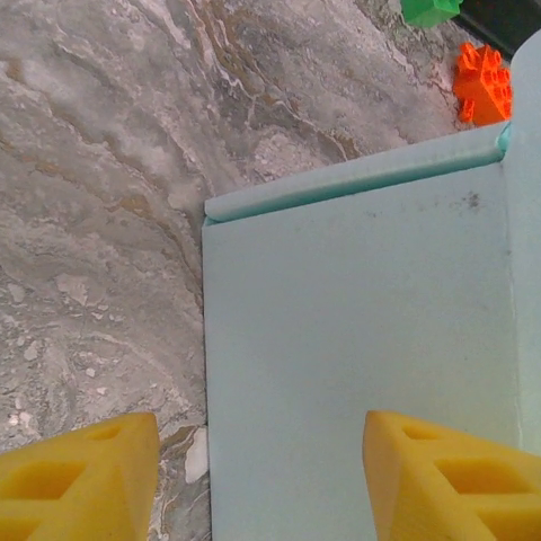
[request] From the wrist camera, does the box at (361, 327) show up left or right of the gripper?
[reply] Right
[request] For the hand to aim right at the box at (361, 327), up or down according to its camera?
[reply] Up
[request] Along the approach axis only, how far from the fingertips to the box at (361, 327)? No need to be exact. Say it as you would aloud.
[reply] Two centimetres
